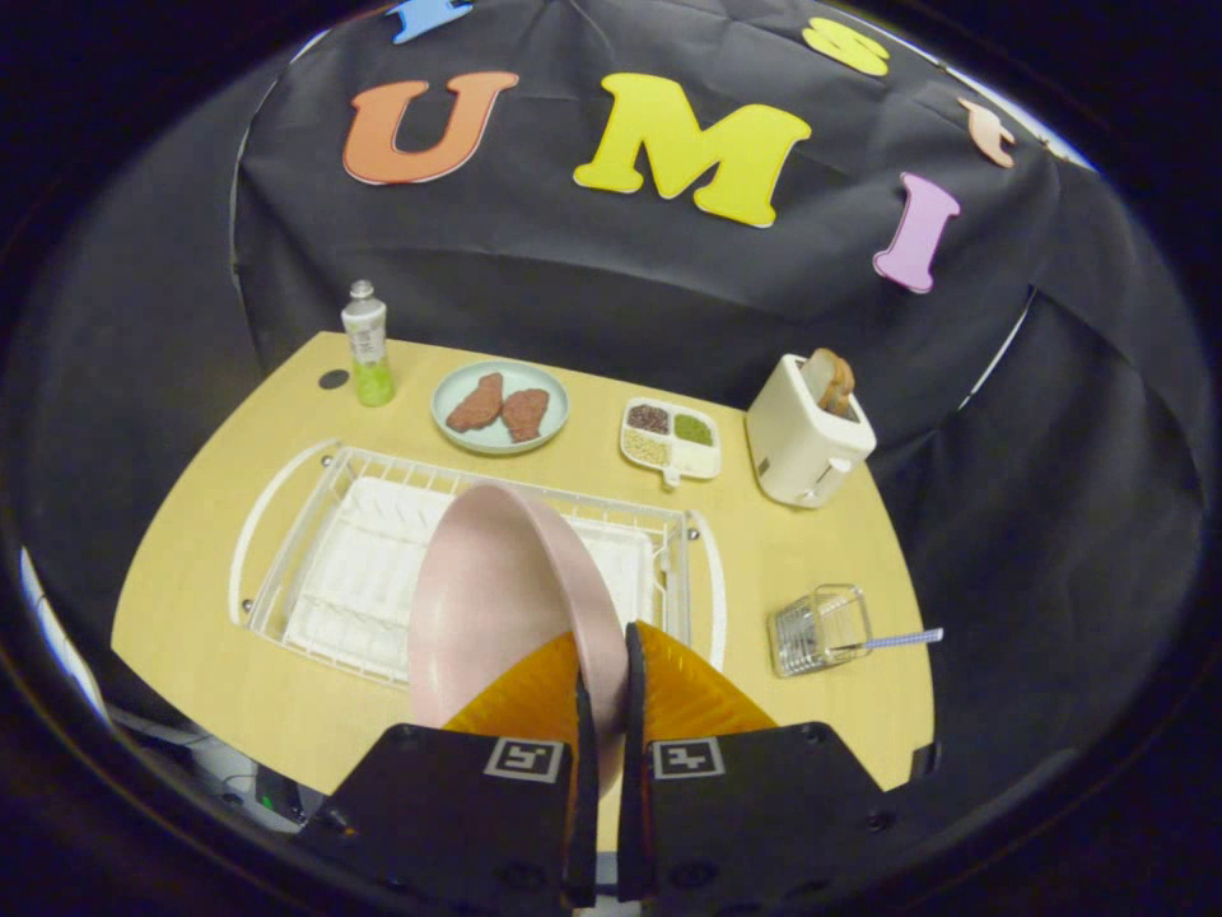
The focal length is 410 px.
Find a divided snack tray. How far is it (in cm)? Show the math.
Location: (672, 438)
Edges: (622, 427), (721, 458)
Span in pixels = sqrt((721 - 622)^2 + (458 - 427)^2) = 104 px
True span ≈ 16.6 cm
Depth = focal length * true span / span in pixels = 410 * 16.6 / 104 = 65.4 cm
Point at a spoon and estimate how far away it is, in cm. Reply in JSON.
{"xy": [901, 639], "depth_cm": 29.6}
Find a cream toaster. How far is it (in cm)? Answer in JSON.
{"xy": [810, 432], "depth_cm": 50.5}
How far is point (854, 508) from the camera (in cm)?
63.7
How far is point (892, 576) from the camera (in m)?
0.540
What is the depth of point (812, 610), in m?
0.389
